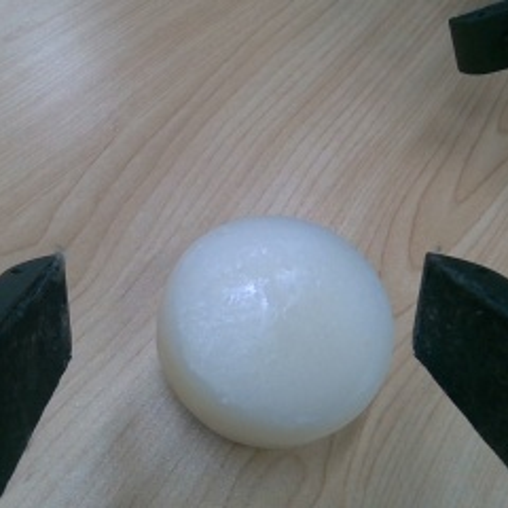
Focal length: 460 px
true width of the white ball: 63 millimetres
